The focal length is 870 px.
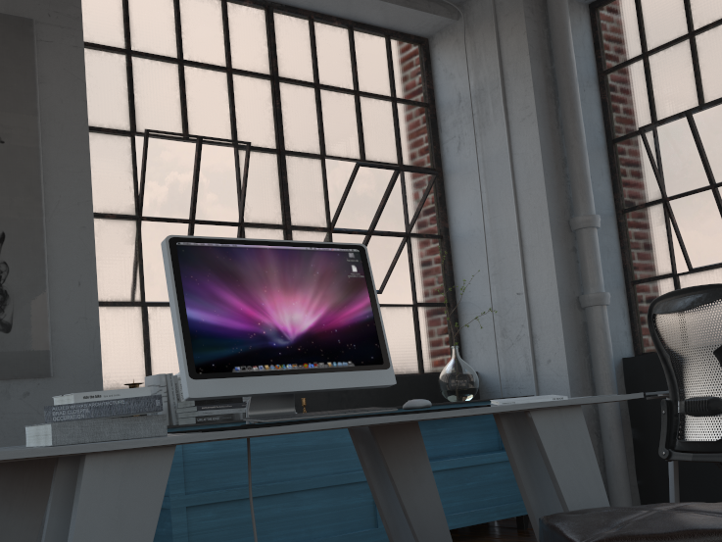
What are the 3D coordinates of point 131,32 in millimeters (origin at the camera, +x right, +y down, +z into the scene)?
(-1226, -1271, 4636)

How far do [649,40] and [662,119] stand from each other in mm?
594

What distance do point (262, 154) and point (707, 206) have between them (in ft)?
8.44

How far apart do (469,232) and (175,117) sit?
202cm

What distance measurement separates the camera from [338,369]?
2.62 m

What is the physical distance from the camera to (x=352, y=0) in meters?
5.32

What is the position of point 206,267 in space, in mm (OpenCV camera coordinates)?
(-446, -11, 2481)

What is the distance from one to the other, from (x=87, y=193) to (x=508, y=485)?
2.66 metres

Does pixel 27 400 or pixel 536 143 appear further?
pixel 536 143

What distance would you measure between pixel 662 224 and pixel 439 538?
2823 millimetres

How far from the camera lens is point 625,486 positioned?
16.1 ft

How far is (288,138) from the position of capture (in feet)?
16.9

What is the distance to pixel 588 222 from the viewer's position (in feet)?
16.8

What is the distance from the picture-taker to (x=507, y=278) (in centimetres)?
536

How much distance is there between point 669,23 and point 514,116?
3.40ft

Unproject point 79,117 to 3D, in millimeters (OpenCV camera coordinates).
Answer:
(-1313, -718, 4019)

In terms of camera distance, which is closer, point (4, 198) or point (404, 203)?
point (4, 198)

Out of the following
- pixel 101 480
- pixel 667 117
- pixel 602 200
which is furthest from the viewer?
pixel 602 200

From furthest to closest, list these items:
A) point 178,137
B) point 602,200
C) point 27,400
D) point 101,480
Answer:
point 602,200
point 178,137
point 27,400
point 101,480

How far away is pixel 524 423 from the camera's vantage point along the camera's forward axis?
279 cm

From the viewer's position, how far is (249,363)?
245cm

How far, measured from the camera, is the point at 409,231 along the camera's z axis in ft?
18.2

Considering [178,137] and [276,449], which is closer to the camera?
[276,449]
